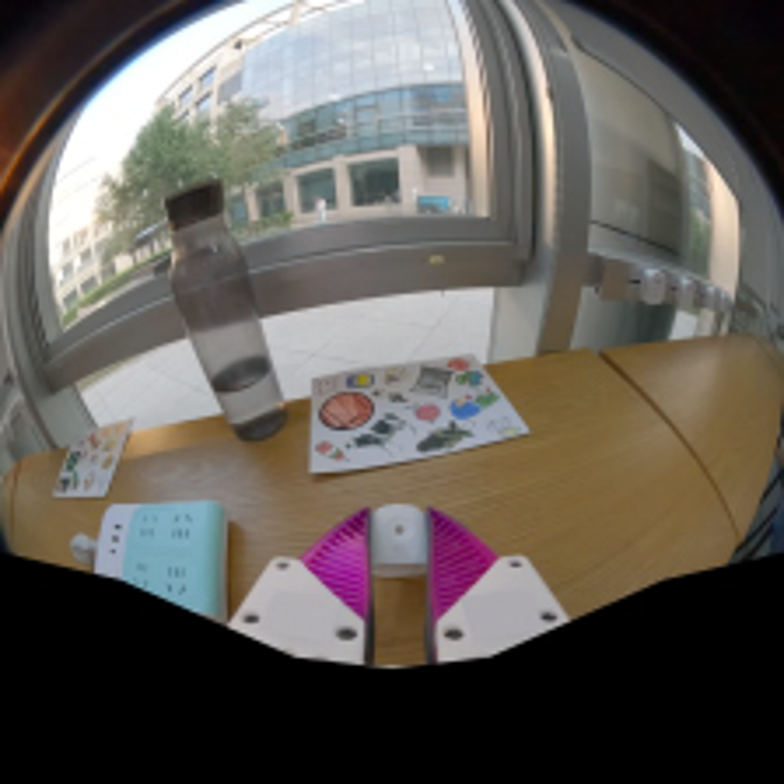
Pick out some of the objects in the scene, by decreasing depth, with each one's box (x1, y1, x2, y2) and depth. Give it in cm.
1. sticker sheet: [312, 354, 528, 472], 32.1 cm
2. clear water bottle: [164, 178, 287, 441], 19.8 cm
3. light blue box: [119, 500, 228, 623], 16.0 cm

